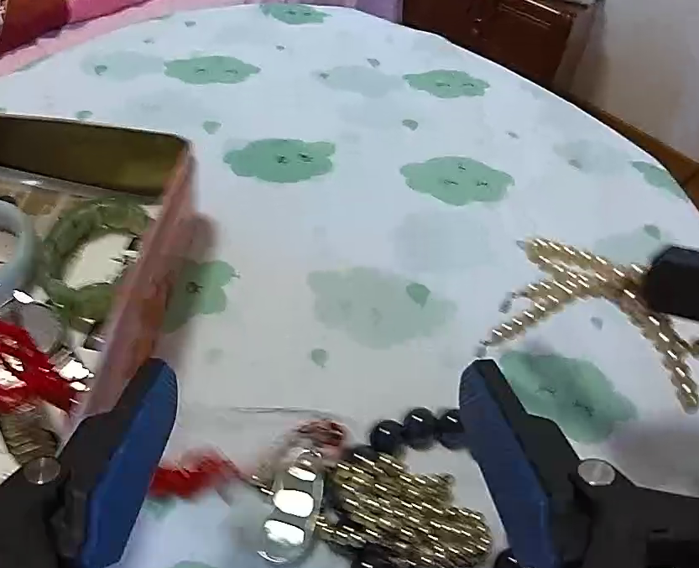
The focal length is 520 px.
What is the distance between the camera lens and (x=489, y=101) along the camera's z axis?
37.2cm

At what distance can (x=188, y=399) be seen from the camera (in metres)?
0.19

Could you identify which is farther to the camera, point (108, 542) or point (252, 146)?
point (252, 146)

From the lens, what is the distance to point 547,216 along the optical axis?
11.57 inches

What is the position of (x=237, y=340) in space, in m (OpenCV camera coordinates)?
(-0.046, 0.024, 0.212)

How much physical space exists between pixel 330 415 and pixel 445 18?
4.746 ft

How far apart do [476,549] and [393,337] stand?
0.10 meters

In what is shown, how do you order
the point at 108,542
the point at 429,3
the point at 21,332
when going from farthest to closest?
the point at 429,3 > the point at 21,332 > the point at 108,542

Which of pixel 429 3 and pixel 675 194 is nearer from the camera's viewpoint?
pixel 675 194

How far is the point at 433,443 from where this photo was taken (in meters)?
0.19

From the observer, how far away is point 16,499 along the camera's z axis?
62 millimetres

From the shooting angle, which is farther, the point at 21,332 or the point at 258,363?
the point at 258,363

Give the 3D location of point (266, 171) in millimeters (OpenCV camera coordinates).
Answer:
(-47, -64, 287)

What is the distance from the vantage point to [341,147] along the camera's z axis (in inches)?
12.25

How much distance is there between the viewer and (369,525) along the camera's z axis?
162mm

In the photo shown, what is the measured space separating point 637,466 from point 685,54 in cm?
168.7

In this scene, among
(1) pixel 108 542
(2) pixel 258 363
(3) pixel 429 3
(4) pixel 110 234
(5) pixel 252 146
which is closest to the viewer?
(1) pixel 108 542

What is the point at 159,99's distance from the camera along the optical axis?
0.32 meters

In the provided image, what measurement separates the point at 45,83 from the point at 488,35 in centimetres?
129.9

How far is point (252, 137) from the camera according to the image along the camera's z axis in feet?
1.01

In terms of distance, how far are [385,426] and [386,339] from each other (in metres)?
0.05

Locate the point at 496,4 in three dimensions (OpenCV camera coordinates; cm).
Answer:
(42.1, -76.0, 124.0)

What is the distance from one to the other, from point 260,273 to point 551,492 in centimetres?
18.4
